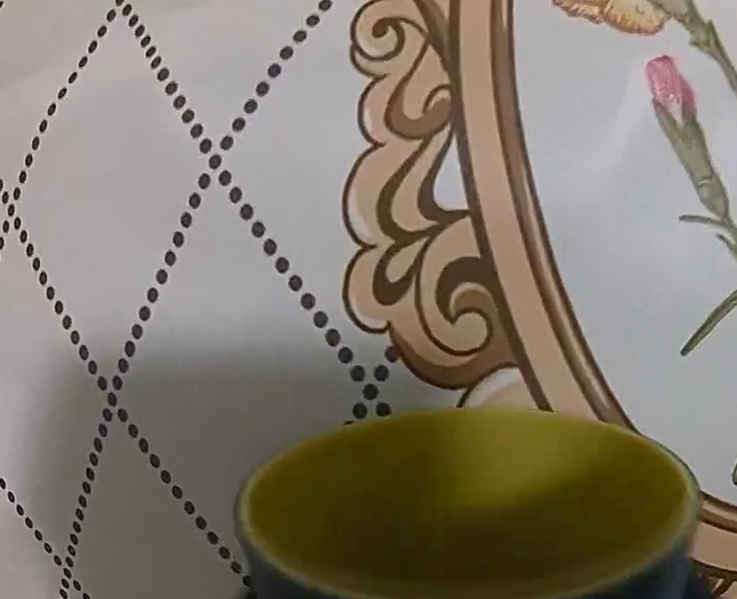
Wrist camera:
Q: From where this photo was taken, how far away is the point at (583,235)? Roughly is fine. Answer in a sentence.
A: From where the picture was taken, the point at (583,235) is about 110 millimeters away.
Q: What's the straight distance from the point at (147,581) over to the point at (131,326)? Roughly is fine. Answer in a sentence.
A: The real-world distance between the point at (147,581) and the point at (131,326) is approximately 70 millimeters.
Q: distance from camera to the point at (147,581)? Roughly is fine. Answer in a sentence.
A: In this image, the depth of the point at (147,581) is roughly 131 millimeters.
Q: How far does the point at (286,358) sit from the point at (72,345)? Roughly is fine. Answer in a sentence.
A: The actual distance between the point at (72,345) and the point at (286,358) is close to 61 millimeters.
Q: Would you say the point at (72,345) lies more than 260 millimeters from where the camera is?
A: no
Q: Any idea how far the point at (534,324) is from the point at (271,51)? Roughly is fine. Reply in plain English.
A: Straight-line distance, the point at (534,324) to the point at (271,51): 87 millimeters.
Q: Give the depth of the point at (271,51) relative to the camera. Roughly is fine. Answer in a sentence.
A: The distance from the camera to the point at (271,51) is 119 millimeters.
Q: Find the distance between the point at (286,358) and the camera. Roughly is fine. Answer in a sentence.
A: The camera sees the point at (286,358) at a depth of 121 millimeters.
